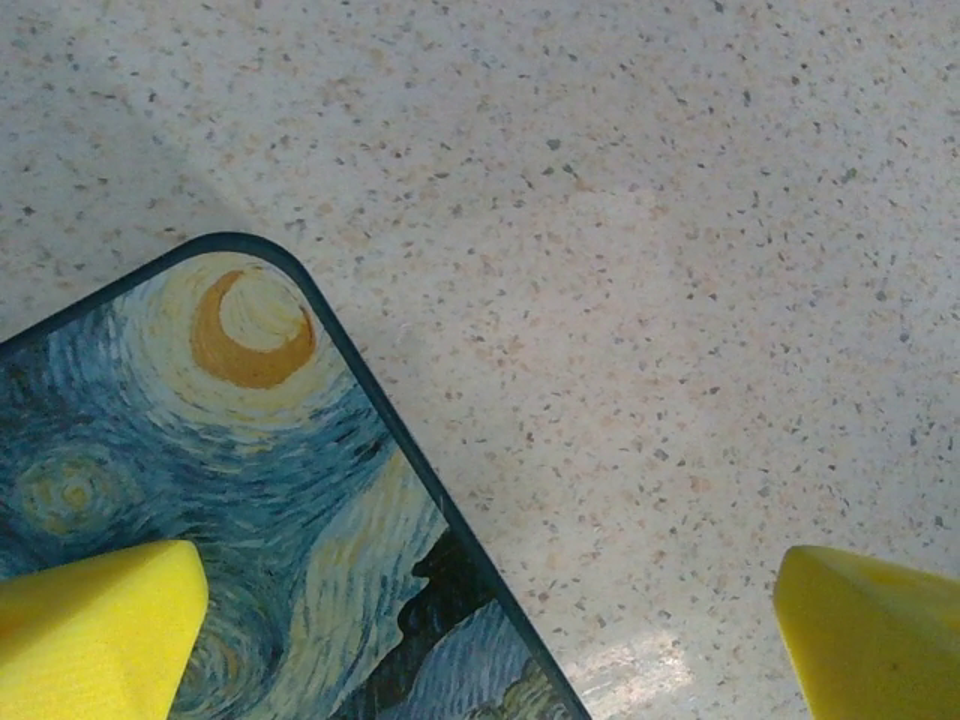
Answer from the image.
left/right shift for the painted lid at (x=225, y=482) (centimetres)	4 to the left
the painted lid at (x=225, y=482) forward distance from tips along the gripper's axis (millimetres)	8
